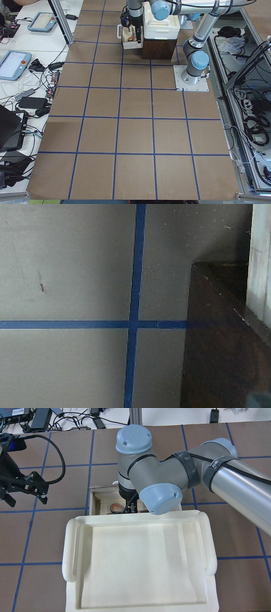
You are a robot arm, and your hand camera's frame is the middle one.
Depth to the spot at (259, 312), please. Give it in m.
0.339
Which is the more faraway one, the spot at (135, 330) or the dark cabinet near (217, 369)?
spot at (135, 330)
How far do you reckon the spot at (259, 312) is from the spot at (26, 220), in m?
0.240
